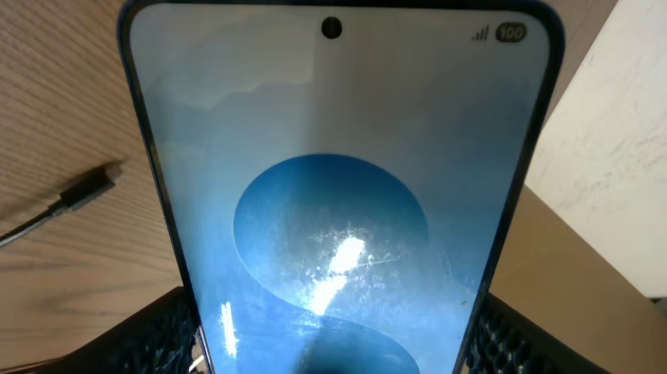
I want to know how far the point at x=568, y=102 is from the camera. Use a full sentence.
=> The distance from the camera to the point at x=568, y=102 comes out to 0.543 m.
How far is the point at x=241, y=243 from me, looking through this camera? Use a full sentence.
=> The camera sees the point at x=241, y=243 at a depth of 0.084 m.
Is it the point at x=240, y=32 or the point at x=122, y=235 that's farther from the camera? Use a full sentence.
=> Of the point at x=240, y=32 and the point at x=122, y=235, the more remote from the camera is the point at x=122, y=235.
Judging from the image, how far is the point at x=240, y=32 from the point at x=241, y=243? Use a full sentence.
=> The direct distance between the point at x=240, y=32 and the point at x=241, y=243 works out to 0.048 m.
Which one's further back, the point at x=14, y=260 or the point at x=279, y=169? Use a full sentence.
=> Comparing the point at x=14, y=260 with the point at x=279, y=169, the object at greater depth is the point at x=14, y=260.
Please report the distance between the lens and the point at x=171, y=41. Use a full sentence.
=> The point at x=171, y=41 appears at a camera distance of 0.064 m.
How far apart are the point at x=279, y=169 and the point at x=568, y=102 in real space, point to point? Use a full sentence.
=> From the point at x=279, y=169 to the point at x=568, y=102 it is 0.622 m.
